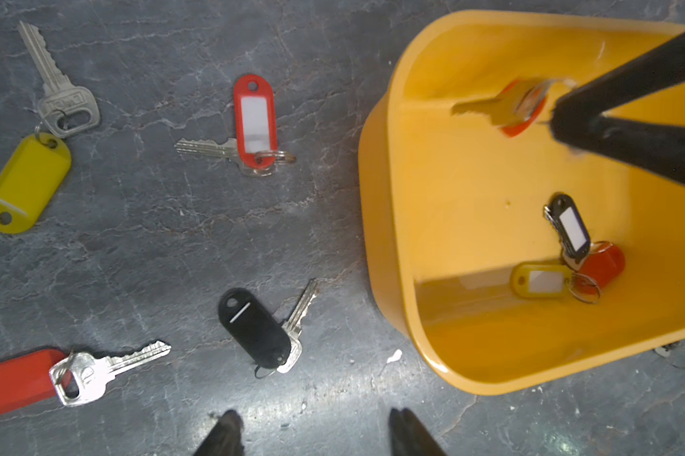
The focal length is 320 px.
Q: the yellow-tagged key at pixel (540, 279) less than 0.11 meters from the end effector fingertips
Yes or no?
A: no
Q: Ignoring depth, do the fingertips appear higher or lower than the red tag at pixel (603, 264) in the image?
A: lower
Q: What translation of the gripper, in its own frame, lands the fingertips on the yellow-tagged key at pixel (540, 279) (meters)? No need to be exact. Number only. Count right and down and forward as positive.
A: [0.16, 0.04, 0.13]
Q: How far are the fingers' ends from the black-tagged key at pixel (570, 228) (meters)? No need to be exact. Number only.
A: 0.24
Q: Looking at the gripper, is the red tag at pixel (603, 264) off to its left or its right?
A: right
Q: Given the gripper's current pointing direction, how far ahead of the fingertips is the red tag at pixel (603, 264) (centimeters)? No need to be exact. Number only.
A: 15
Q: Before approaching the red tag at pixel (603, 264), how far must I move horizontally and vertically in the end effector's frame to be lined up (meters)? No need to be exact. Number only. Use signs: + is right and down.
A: [0.22, 0.04]
